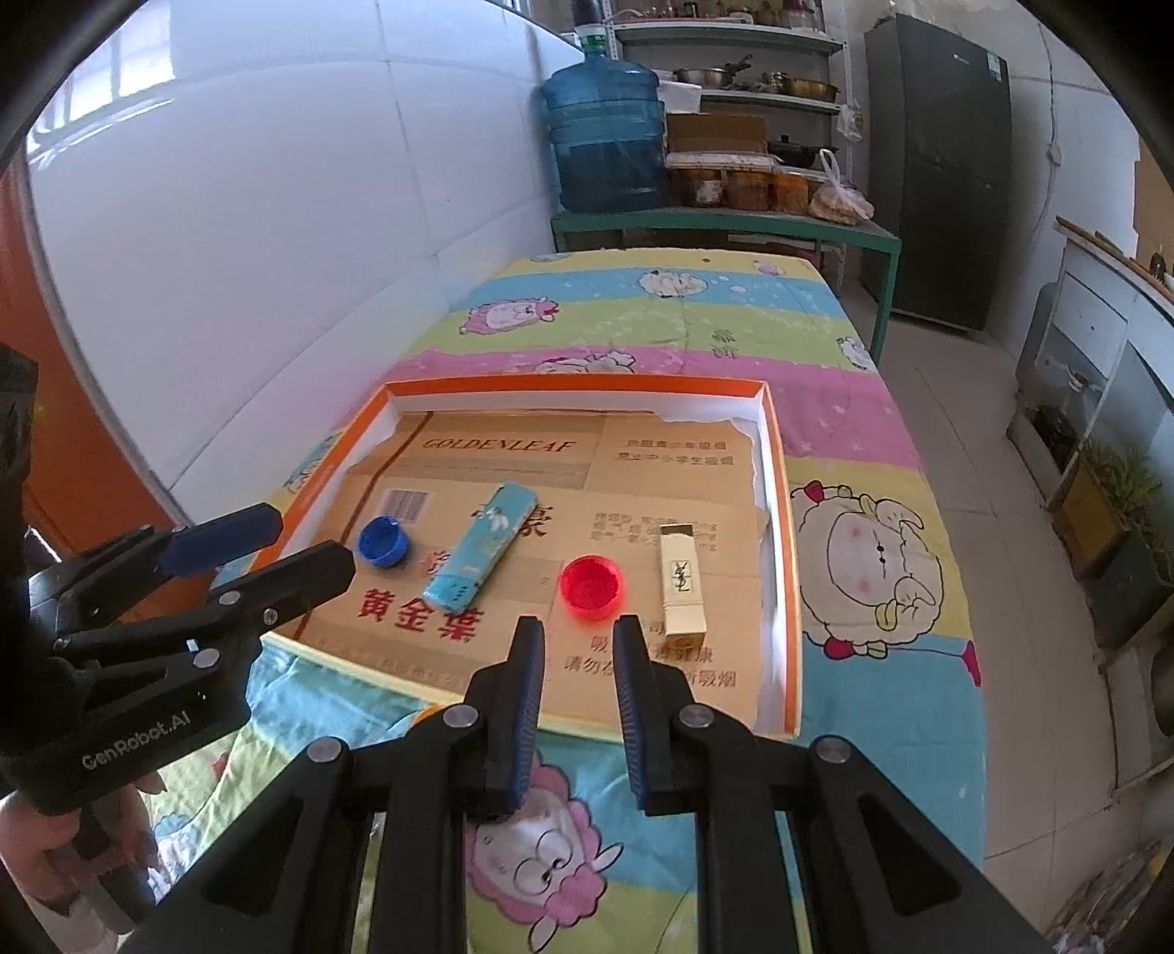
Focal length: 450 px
What displacement of the orange-rimmed tray at (579, 386), in camera-frame left/right, up/down and forward/back, would make it coincide with the red cap at (591, 577)?
Right 0.007 meters, then down 0.122 meters, then back 0.092 meters
Toward the blue cap at (382, 541): must the red cap at (591, 577) shift left or right in the frame?
Left
The teal lighter is where the gold box at (682, 579) has to end up. Which way does it move, left or right?
Left
